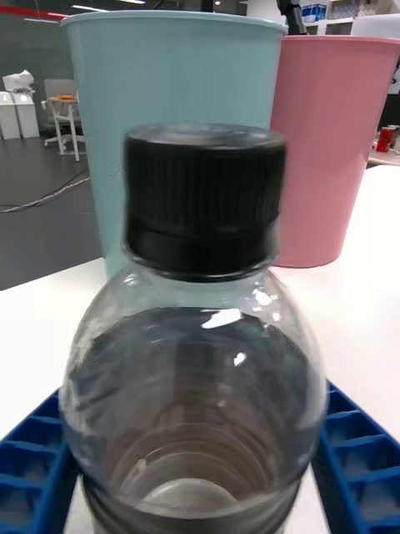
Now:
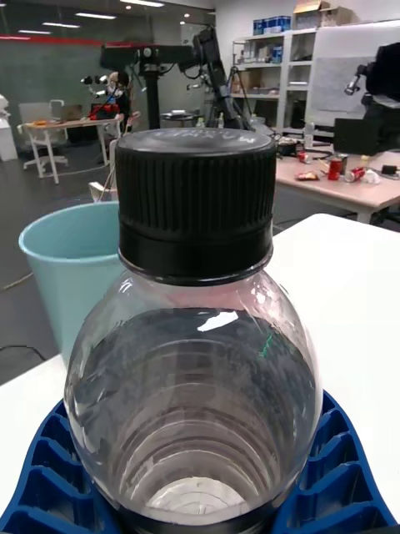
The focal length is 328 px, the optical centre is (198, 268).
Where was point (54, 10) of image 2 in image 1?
out of view
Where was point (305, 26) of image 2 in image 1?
[341, 15]
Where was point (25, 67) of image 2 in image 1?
[52, 44]
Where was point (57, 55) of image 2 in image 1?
hidden
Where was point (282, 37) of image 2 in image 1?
[315, 27]
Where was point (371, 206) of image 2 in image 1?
out of view
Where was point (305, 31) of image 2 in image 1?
[340, 21]
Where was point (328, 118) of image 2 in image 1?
hidden
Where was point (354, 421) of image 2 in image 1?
out of view
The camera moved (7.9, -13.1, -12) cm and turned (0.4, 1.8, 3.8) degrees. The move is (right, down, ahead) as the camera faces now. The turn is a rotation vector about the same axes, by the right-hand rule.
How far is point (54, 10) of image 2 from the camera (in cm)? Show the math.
In image 1: out of view, so can't triangulate
Depth ~ 562.8 cm
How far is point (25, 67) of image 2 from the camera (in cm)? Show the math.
In image 1: (52, 44)
Lens distortion: small
Corrected for the turn = (52, 44) rotated by (-0.4, -1.8, -3.8) degrees = (25, 55)
Shift in y = 55 - 67 = -12 px
Pixels from centre = 55 - 268 = -213 px
Depth = (focal length * move down - pixels from centre * move ahead) / shift = (328 * (-13.1) - (-213) * (-12)) / (-12) = (-4296.8 - 2556) / (-12) = -6852.8 / (-12) = 571.1 cm
